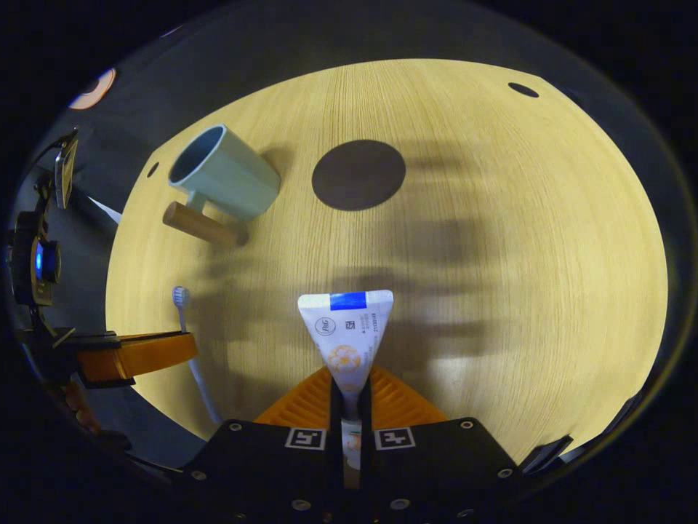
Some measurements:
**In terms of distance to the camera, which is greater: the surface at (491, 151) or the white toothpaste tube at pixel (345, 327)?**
the surface at (491, 151)

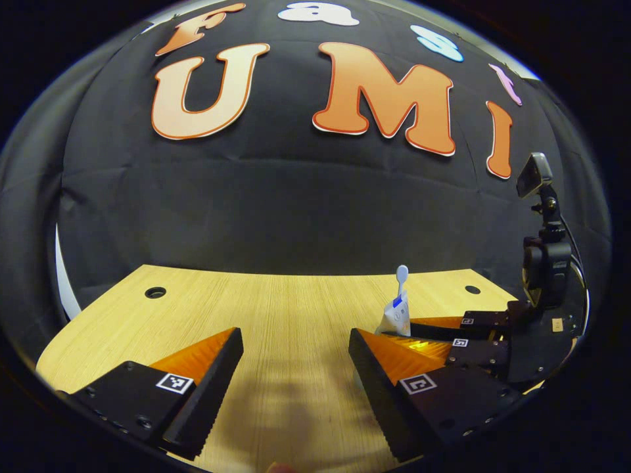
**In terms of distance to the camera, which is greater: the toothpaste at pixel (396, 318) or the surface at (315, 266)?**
the surface at (315, 266)

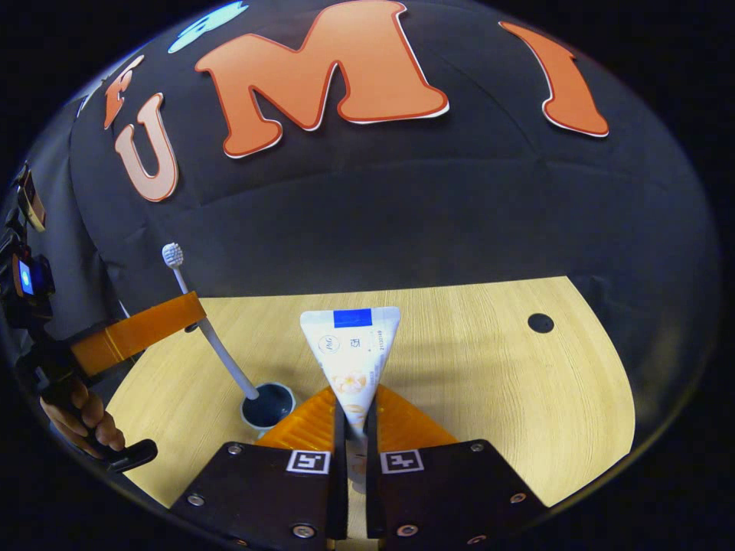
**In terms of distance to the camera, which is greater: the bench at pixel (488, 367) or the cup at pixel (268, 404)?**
the bench

